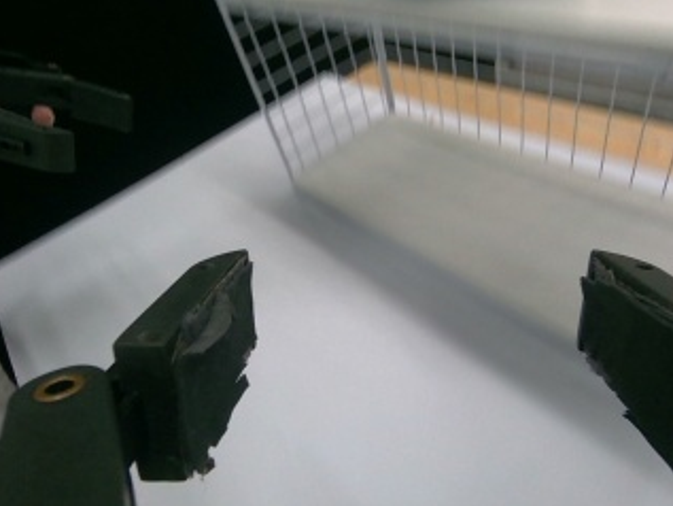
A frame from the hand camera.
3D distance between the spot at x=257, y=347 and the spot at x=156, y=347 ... 30.7 cm.
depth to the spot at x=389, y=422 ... 29.3 cm.
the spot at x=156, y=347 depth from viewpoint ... 6.6 cm.
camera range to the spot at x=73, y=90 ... 30.9 cm.
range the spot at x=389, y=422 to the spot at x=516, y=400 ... 8.1 cm.
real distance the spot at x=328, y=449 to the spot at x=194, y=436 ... 23.9 cm.
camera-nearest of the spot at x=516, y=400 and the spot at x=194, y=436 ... The spot at x=194, y=436.
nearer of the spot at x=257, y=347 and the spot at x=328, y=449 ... The spot at x=328, y=449.
